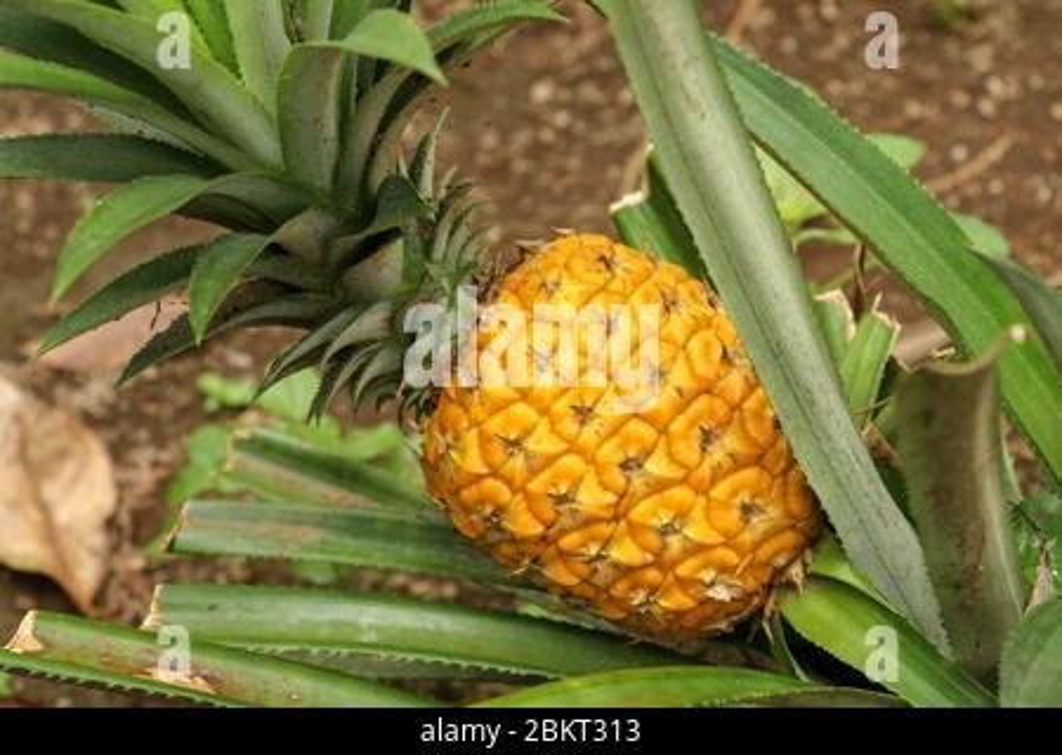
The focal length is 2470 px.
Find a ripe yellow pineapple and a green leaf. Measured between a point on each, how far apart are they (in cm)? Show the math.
Ripe yellow pineapple: pixel (628, 473), depth ~ 90.3 cm
Green leaf: pixel (392, 628), depth ~ 97.5 cm
Gap in the image plane ~ 11.1 cm
Depth gap = 97.5 - 90.3 = 7.2 cm
Distance = sqrt(gap in the image plane**2 + depth gap**2) = sqrt(11.1**2 + 7.2**2) = 13.2 cm
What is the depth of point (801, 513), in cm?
93.0
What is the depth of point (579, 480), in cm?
90.5
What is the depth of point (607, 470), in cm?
90.3
